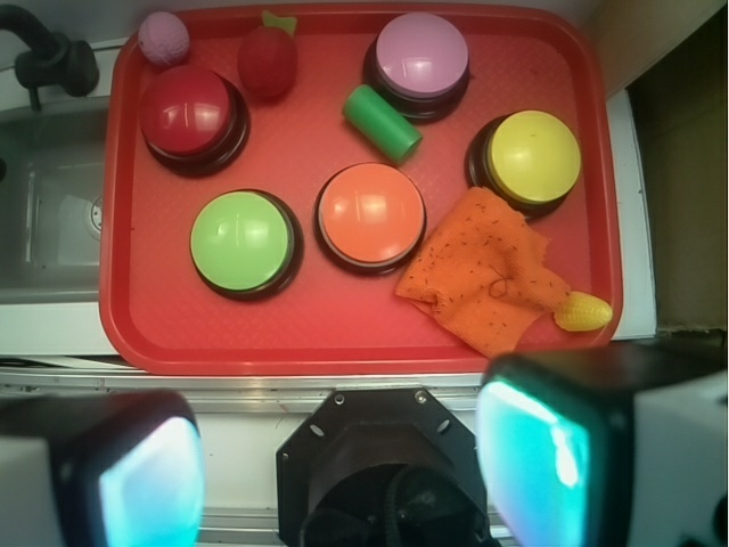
(1) What's the distance between the orange button at 370,214 and the orange cloth at 484,274? A rough figure will do. Answer in a sentence.
Solution: The distance is about 10 centimetres.
(2) How far is the strawberry toy at 265,59 from me, looking through this camera? A rough figure will do. Answer in a sentence.
Solution: I'd estimate 28 centimetres.
(3) depth of the orange cloth at 484,274
A rough figure will do. Answer in a sentence.
Solution: I'd say 28 centimetres.
(4) Let me know the depth of the surface at 684,210. A rough figure will do. Tell me briefly.
Solution: Roughly 28 centimetres.
(5) Estimate how far the red tray at 341,341 lies from the yellow button at 531,156 in the physical scene. A rough figure will do. Tell me briefly.
Solution: About 20 centimetres.
